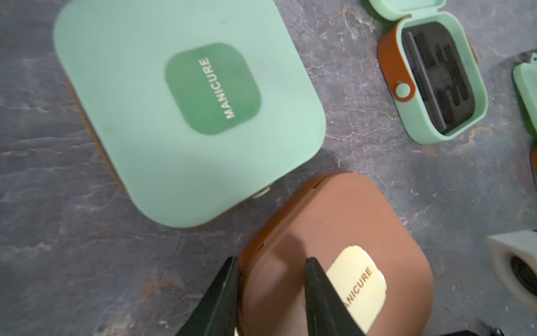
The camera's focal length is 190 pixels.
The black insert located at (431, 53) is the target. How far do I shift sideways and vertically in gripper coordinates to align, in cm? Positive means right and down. 16.2, -9.6
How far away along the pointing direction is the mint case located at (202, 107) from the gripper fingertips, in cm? 2.9
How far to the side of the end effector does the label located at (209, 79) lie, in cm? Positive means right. -3.0
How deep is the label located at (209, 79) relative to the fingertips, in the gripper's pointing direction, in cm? 3.7
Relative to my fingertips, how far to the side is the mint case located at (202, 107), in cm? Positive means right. -3.2
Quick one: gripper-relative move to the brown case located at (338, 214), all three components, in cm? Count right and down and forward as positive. 3.9, -1.5, 2.1
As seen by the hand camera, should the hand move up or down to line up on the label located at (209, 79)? up
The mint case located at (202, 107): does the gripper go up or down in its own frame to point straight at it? up
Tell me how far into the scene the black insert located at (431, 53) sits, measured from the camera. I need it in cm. 18.8
